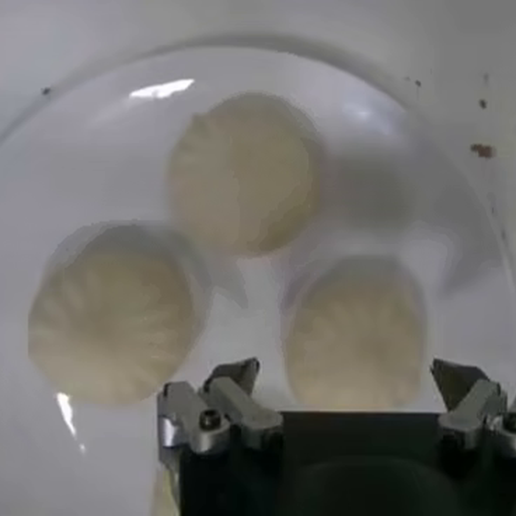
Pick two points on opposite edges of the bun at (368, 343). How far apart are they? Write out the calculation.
True size ≈ 7.9 cm
Opposite edges: (285, 343), (422, 343)
Apparent size = 422 - 285 = 137 px
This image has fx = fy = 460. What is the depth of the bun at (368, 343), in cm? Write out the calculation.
Depth = focal length * true size / apparent size = 460 * 7.9 / 137 = 26.5 cm
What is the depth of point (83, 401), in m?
0.242
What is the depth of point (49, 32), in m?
0.249
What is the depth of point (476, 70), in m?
0.282
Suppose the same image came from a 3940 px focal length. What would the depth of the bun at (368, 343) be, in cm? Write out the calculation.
Depth = focal length * true size / apparent size = 3940 * 7.9 / 137 = 227.2 cm
